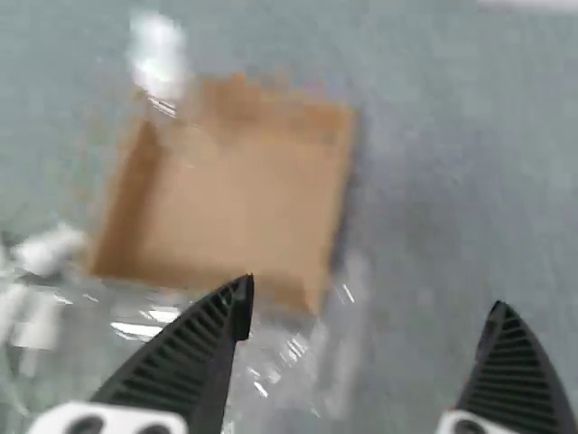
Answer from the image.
pixel 320,195 distance from lens = 33.8 centimeters
pixel 145,170 camera range = 34.2 centimeters
pixel 426,59 camera distance = 40.4 centimeters
range to pixel 247,44 = 39.9 centimeters
pixel 69,185 depth (from camera) = 33.9 centimeters
distance from camera to pixel 485,389 = 9.2 centimeters
